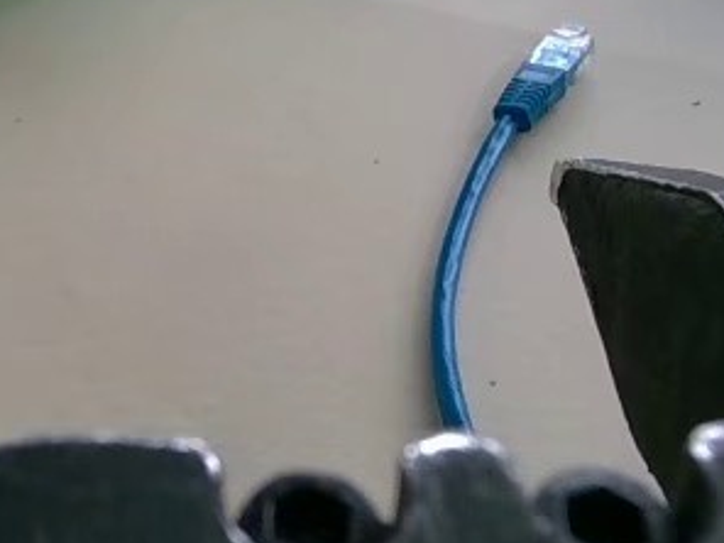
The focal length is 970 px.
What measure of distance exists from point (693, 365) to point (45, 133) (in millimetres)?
175

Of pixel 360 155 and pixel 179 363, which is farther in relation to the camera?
pixel 360 155

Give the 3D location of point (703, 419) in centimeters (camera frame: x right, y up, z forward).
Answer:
(2.7, -1.1, 8.4)

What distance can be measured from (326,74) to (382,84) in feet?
0.05

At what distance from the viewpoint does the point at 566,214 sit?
0.353 ft

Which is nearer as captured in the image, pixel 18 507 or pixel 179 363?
pixel 18 507

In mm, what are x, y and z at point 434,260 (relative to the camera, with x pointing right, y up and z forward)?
(15, 3, 210)

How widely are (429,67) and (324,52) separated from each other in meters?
0.03

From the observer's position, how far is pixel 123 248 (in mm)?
201

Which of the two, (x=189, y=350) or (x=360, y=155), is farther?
(x=360, y=155)

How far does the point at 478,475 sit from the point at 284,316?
0.14m

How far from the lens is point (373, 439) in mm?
178

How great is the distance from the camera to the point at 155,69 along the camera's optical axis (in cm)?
24.2

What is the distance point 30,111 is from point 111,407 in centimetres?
8.9

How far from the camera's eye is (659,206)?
8.9 centimetres

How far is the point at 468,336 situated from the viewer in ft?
0.65

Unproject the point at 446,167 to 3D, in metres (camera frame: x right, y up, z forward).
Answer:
(0.019, 0.024, 0.229)

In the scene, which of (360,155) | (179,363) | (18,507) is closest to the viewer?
(18,507)

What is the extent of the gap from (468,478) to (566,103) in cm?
20.5

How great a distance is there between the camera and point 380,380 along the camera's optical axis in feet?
0.61

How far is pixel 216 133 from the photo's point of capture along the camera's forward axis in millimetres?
228

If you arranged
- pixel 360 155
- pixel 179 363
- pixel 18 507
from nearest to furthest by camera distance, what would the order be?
pixel 18 507
pixel 179 363
pixel 360 155

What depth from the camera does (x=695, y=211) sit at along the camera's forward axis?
8.4cm
